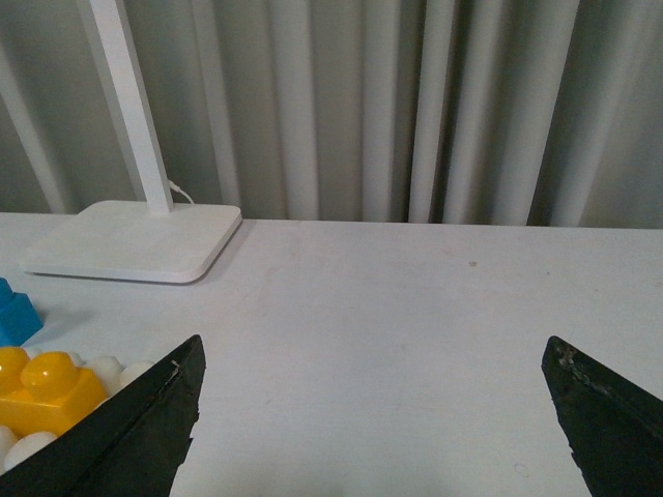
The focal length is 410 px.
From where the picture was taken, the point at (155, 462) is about 8 cm away.
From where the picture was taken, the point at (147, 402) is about 7 cm away.
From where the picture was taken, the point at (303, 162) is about 55 cm away.
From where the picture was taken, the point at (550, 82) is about 45 cm away.
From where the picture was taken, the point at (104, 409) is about 7 cm away.
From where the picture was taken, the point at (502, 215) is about 55 cm away.
